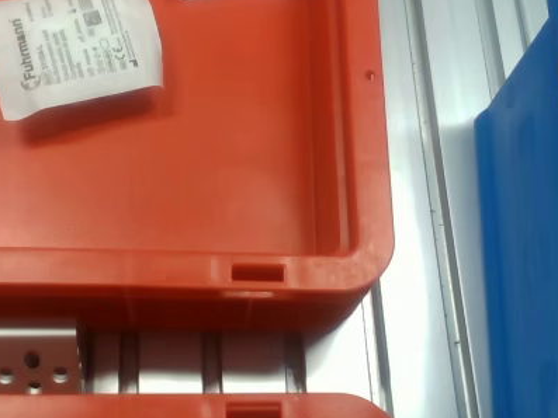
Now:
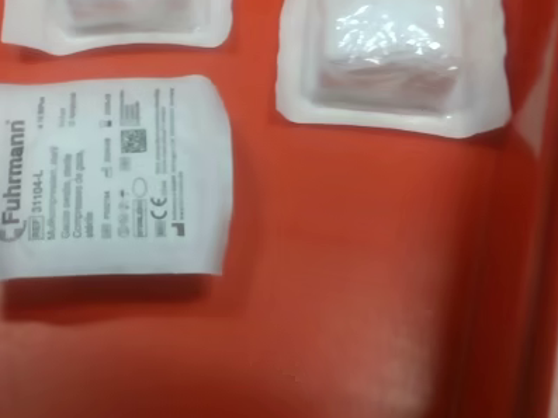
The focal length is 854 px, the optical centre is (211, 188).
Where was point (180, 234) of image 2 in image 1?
[135, 66]
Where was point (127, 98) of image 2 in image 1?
out of view
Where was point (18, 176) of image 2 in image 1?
[27, 51]
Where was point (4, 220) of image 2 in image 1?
[26, 78]
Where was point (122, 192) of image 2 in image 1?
[94, 48]
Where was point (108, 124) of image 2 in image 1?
[74, 11]
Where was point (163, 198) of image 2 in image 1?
[120, 47]
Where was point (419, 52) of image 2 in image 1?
out of view
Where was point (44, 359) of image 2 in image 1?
[65, 164]
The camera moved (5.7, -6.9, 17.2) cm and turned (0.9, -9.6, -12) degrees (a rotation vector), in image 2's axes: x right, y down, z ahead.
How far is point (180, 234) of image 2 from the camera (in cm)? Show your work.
Match in image 1: (135, 66)
Lens distortion: small
Corrected for the turn = (135, 66) rotated by (-0.9, 9.6, 12) degrees = (303, 81)
Disparity in y = 81 − 234 = -153 px
Pixels from centre = 81 − 188 = -107 px
Depth = (focal length × move down − pixels from centre × move ahead) ÷ disparity = (854 × (-6.9) − (-107) × 17.2) ÷ (-153) = (-5892.6 − (-1840.4)) ÷ (-153) = -4052.2 ÷ (-153) = 26.5 cm
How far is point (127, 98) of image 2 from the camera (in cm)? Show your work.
Match in image 1: out of view, so can't triangulate
Estimated depth ≈ 28.1 cm
